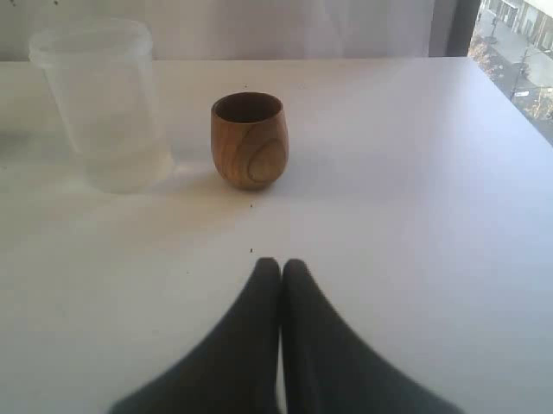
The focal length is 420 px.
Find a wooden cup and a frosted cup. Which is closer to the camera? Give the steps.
Wooden cup: pixel (243, 109), depth ≈ 45.6 cm
Frosted cup: pixel (95, 60), depth ≈ 37.0 cm
Compare the depths: 37.0 < 45.6
Answer: frosted cup
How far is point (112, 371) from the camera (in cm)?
29.6
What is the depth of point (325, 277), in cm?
36.0
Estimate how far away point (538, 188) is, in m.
0.45
